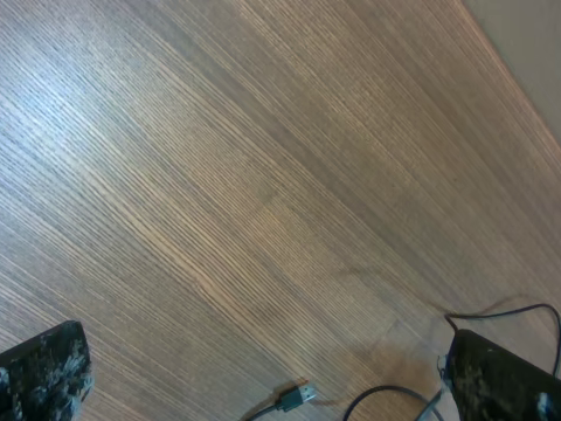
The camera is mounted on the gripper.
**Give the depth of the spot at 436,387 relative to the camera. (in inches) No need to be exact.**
The camera is 14 in from the spot at 436,387.

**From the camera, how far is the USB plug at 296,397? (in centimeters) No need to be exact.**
31 cm.

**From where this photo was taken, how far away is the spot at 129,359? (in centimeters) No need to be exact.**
It's roughly 27 cm from the lens.

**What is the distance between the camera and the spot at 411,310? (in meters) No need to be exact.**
0.36 m, roughly.

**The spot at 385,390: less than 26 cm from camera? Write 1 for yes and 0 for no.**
0

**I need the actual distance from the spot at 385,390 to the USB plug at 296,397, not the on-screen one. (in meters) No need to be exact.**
Somewhere around 0.09 m.

